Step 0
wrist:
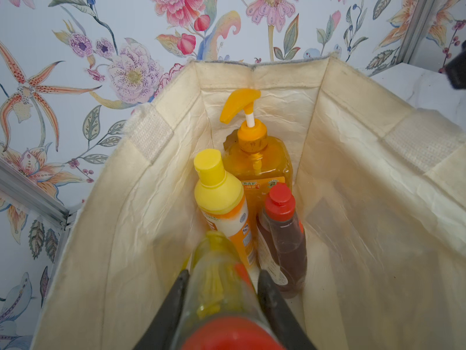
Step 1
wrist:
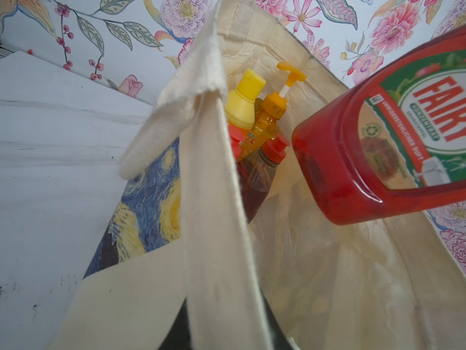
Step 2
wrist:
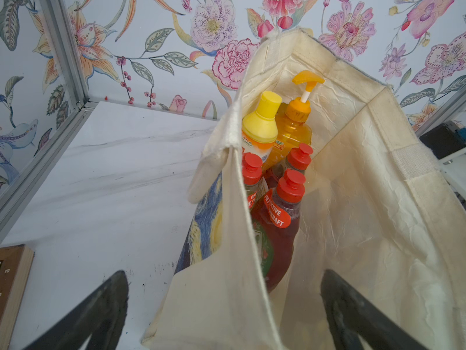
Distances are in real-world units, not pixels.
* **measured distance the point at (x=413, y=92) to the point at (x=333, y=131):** 61.7 centimetres
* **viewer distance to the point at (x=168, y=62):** 52.7 centimetres
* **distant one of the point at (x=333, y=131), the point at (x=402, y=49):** the point at (x=402, y=49)
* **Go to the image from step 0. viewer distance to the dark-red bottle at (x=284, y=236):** 20.4 centimetres
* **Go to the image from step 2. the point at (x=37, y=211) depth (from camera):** 31.6 centimetres
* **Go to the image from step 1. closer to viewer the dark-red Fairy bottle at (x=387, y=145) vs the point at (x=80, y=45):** the dark-red Fairy bottle at (x=387, y=145)
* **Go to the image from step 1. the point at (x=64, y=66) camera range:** 45.2 centimetres
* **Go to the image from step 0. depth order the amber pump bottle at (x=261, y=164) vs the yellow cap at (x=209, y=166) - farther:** the amber pump bottle
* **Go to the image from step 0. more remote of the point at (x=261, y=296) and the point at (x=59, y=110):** the point at (x=59, y=110)
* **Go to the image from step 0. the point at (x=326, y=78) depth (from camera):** 18.6 centimetres
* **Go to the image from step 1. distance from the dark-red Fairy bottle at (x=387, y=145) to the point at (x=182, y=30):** 51.0 centimetres
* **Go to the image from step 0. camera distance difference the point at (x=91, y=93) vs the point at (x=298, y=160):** 12.4 centimetres
